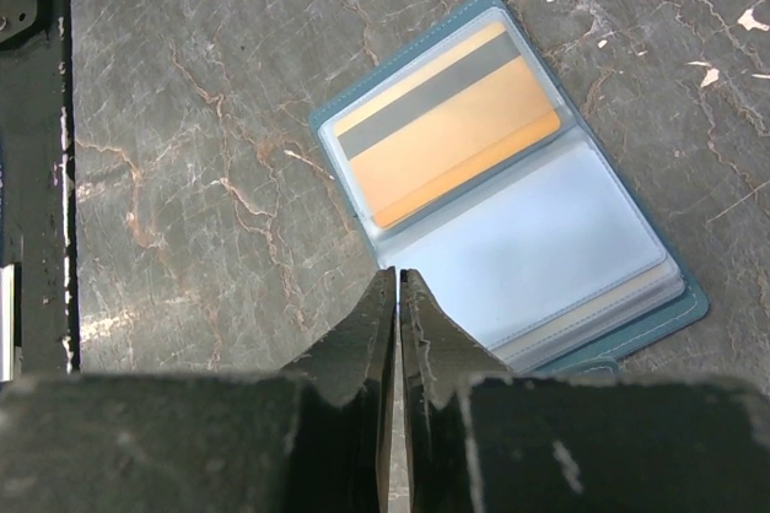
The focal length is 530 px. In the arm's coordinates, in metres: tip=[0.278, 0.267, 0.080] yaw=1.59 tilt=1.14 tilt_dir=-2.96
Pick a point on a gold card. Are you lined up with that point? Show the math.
Gold card: pixel (464, 113)
Going straight down, the gripper lands at: (459, 298)
Offset right in the picture ≈ 0.007 m
Offset up in the picture ≈ 0.075 m
Picture right, in the arm's axes = (cos(yaw), sin(yaw)) = (cos(1.59), sin(1.59)) = (-0.019, 1.000)
Picture up, in the arm's axes = (-sin(yaw), cos(yaw)) = (-1.000, -0.019)
Move = offset right * picture right + offset up * picture up = 0.007 * (-0.019, 1.000) + 0.075 * (-1.000, -0.019) = (-0.075, 0.006) m
Goal = tip + move = (0.278, 0.267) + (-0.075, 0.006) = (0.203, 0.273) m
Length of the move = sqrt((-0.075)^2 + 0.006^2) = 0.075 m
Lined up (within 0.02 m)? 0.075 >= 0.02, so no
